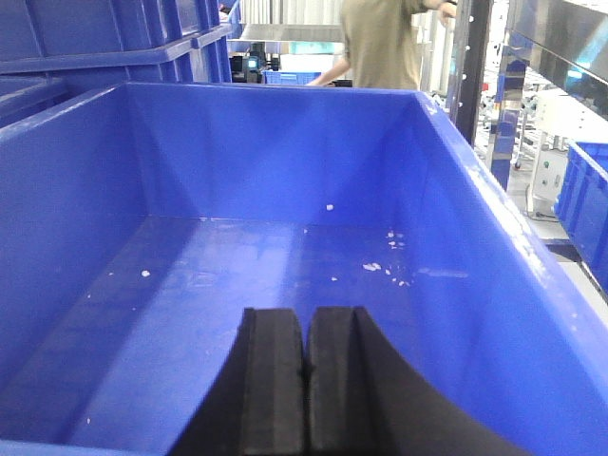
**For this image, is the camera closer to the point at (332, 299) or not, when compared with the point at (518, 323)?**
nope

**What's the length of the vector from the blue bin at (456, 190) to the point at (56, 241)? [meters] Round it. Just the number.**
0.33

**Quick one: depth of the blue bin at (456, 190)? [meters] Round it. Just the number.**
0.31

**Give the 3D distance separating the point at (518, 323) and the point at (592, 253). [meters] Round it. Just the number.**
0.79

